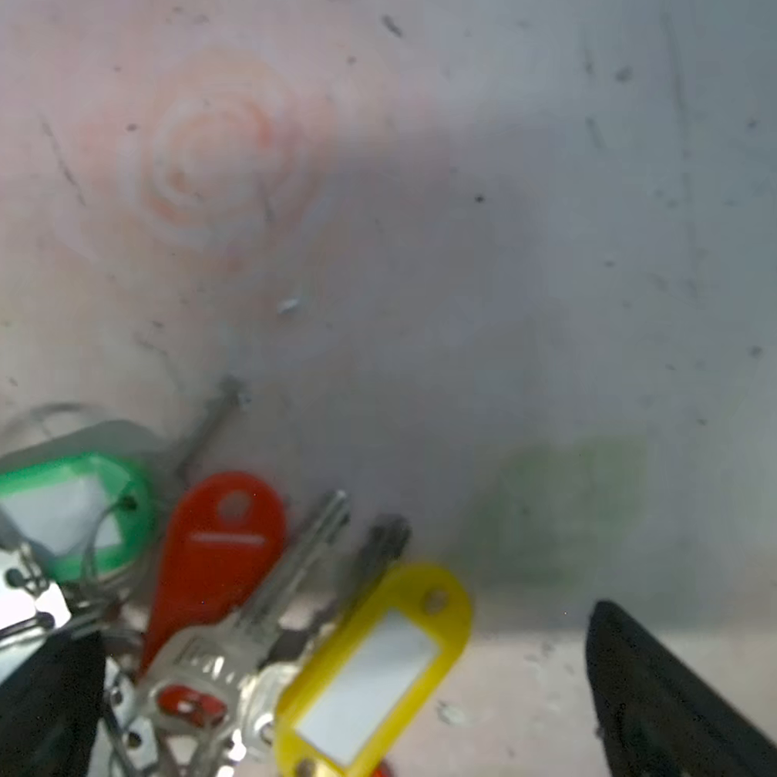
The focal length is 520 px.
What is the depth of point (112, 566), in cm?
10.5
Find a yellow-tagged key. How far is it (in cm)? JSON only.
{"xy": [374, 671], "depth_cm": 10.3}
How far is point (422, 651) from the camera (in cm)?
10.3
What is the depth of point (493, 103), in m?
0.10
